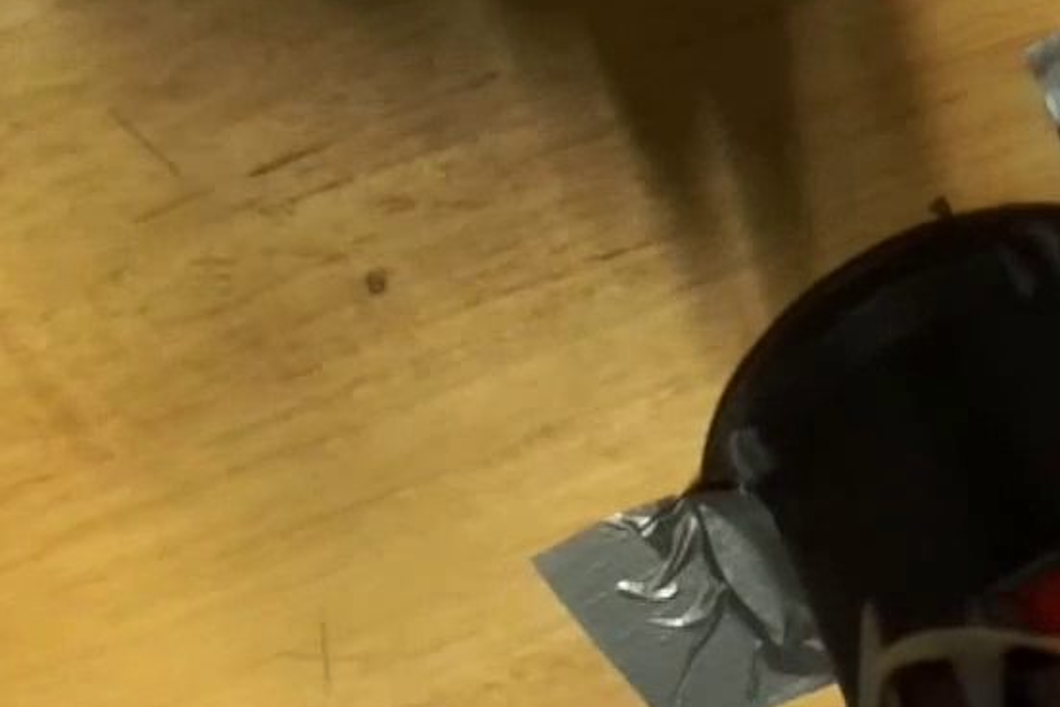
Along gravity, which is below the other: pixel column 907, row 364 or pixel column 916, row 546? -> Pixel column 907, row 364.
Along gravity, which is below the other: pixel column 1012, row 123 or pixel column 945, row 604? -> Pixel column 1012, row 123.
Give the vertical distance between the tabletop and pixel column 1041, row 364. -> 2.8 cm.
